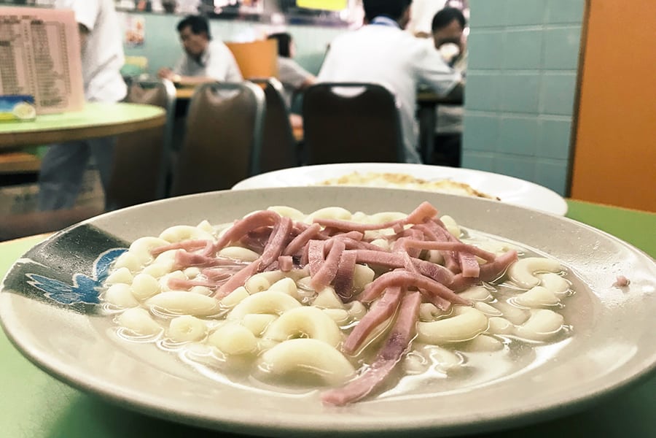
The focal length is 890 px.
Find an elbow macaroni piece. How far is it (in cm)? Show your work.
Pixel: (307, 360)
Edge pixels: (262, 354), (353, 367)
Size in the image = sqrt((353 - 262)^2 + (367 - 354)^2) = 92 px
Actual size ≈ 2.9 cm
Distance = focal length * actual size / size in the image = 890 * 2.9 / 92 = 28.1 cm
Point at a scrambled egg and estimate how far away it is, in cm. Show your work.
Pixel: (405, 183)
Edge pixels: (321, 182), (498, 199)
Size in the image = sqrt((498 - 321)^2 + (199 - 182)^2) = 178 px
Actual size ≈ 10.1 cm
Distance = focal length * actual size / size in the image = 890 * 10.1 / 178 = 50.5 cm
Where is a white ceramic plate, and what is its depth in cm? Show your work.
Pixel: (419, 171)
Edge pixels: (238, 183), (562, 198)
Size in the image = sqrt((562 - 238)^2 + (198 - 183)^2) = 324 px
Actual size ≈ 18.3 cm
Distance = focal length * actual size / size in the image = 890 * 18.3 / 324 = 50.3 cm
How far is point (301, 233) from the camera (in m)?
0.350
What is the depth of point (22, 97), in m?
0.792
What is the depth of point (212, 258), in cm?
35.3
